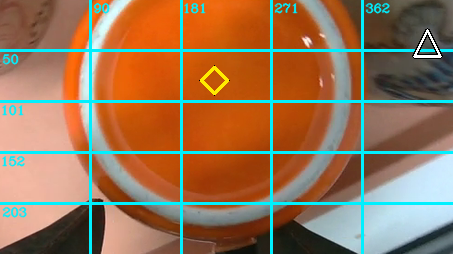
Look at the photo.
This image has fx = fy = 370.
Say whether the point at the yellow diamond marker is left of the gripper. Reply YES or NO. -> NO.
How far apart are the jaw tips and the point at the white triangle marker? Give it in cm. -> 10.1
